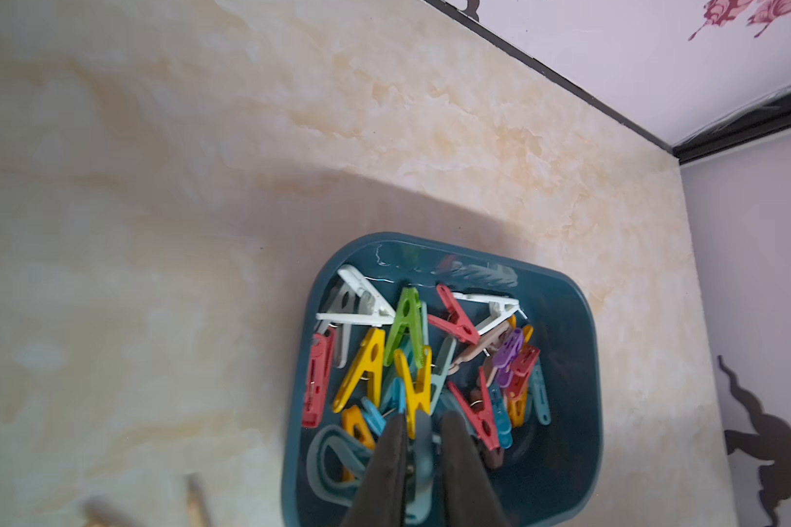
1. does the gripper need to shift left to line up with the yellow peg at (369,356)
Yes.
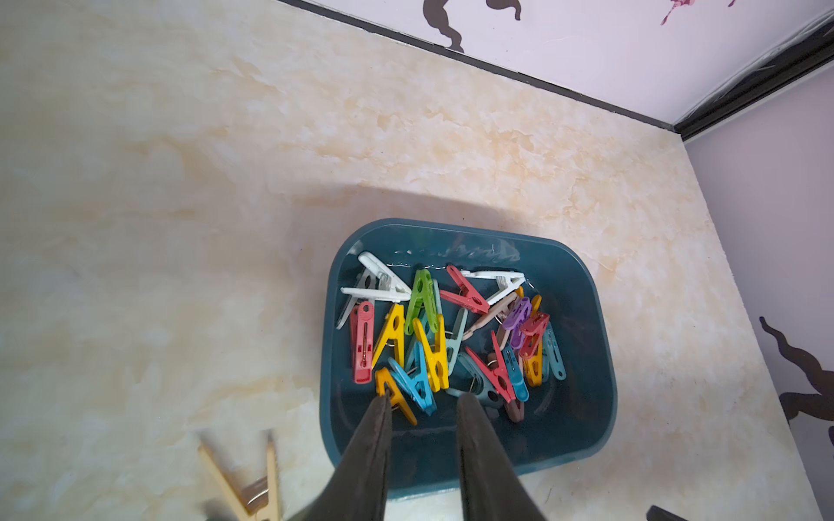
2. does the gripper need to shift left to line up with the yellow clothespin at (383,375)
Yes.
